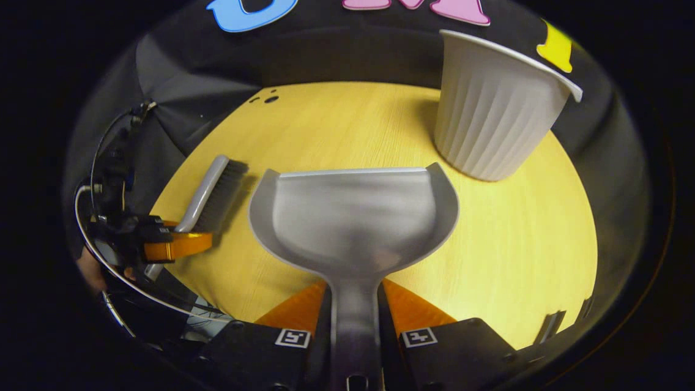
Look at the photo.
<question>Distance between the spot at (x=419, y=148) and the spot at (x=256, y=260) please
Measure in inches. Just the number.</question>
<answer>13.5</answer>
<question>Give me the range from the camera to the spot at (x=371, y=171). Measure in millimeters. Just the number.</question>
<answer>205</answer>
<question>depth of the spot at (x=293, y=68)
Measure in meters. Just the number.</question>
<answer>0.482</answer>
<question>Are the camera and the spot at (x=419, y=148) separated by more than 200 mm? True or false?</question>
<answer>True</answer>
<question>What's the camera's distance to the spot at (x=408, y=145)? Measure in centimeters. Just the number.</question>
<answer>33.9</answer>
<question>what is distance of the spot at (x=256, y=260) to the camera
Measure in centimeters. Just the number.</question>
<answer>25.4</answer>
